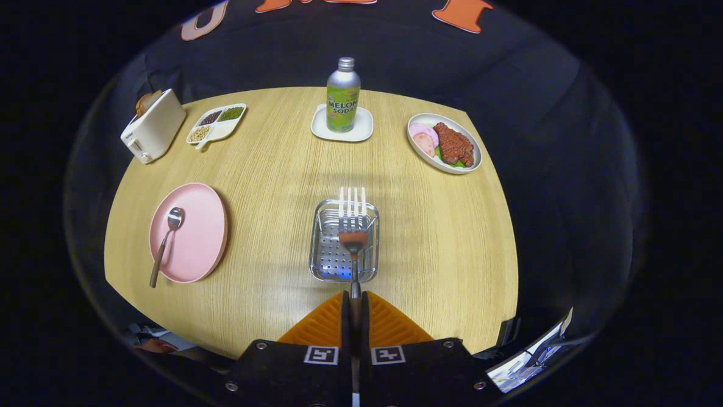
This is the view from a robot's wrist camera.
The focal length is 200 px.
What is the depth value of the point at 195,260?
24.9 cm
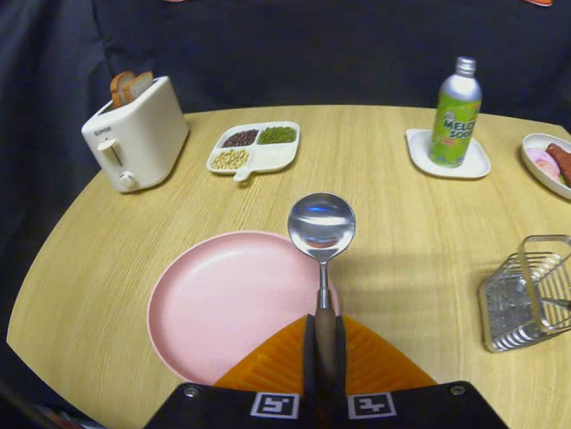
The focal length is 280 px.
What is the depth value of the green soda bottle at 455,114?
32.2 cm
